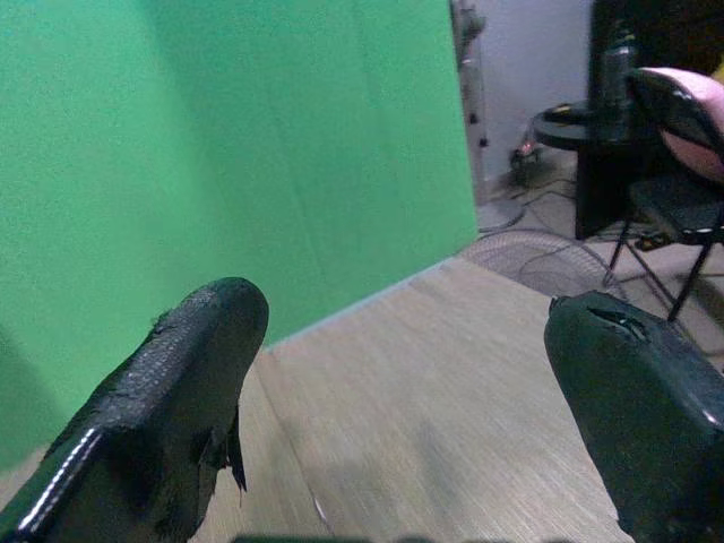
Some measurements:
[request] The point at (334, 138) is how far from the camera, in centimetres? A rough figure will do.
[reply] around 37 cm
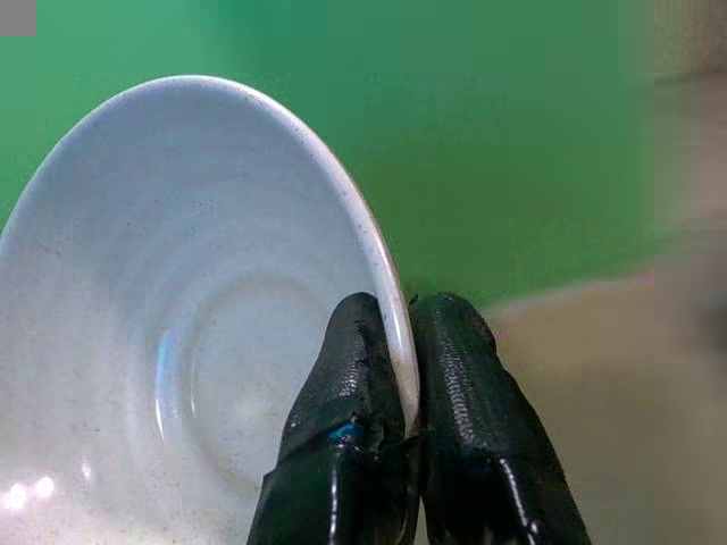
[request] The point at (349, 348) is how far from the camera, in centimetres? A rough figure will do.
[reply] around 7 cm
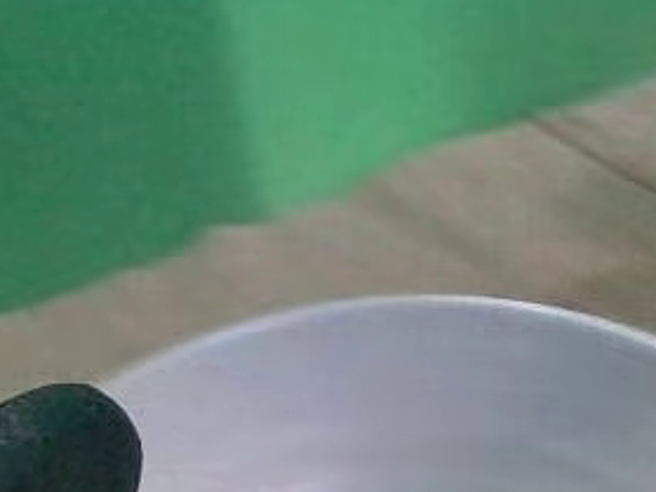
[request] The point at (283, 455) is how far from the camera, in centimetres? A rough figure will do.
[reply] around 21 cm
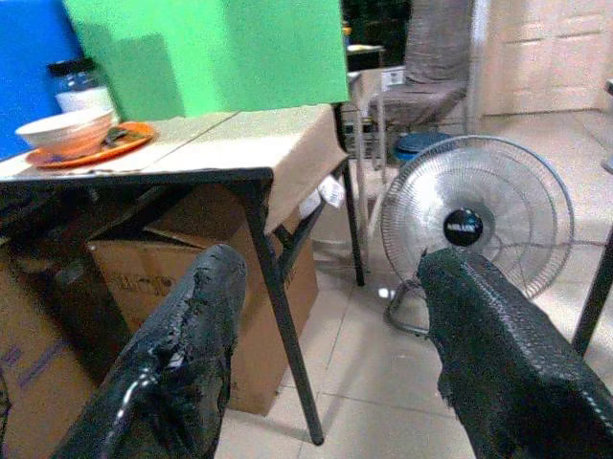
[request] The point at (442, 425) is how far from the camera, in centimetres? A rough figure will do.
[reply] around 85 cm
